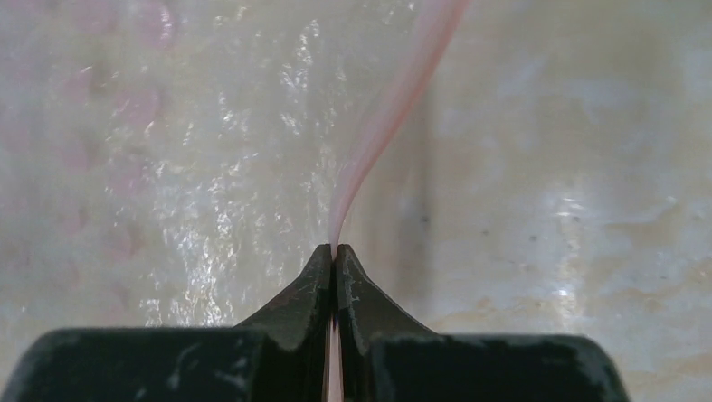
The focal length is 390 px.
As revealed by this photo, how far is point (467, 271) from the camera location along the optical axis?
6.83 inches

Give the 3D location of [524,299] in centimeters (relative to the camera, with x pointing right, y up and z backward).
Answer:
(7.2, -4.2, -16.8)

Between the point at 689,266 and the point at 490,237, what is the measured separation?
73mm

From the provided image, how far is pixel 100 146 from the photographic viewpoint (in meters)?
0.221

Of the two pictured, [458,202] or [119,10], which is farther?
[119,10]

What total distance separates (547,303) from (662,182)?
0.210 ft

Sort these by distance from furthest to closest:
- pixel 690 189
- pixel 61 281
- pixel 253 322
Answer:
pixel 61 281
pixel 690 189
pixel 253 322

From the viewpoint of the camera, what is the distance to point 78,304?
0.780 ft

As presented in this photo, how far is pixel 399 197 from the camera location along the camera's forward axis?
0.178 meters

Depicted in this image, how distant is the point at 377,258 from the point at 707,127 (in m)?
0.136

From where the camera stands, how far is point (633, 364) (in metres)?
0.159

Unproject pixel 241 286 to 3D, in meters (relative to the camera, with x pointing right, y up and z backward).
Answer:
(-0.061, -0.045, -0.205)

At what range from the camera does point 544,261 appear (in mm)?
165

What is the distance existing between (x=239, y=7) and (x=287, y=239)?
0.385ft

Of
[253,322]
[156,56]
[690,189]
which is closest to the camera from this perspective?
[253,322]

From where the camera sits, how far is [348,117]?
181 millimetres

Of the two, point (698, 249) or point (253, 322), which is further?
point (698, 249)

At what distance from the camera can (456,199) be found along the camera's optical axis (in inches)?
6.76

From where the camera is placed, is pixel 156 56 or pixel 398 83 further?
pixel 156 56

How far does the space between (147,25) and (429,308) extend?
0.674ft

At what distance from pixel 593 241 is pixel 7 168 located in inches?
13.11

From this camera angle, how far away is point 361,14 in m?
0.175

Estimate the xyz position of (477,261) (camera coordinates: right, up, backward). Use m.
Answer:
(0.053, -0.026, -0.172)
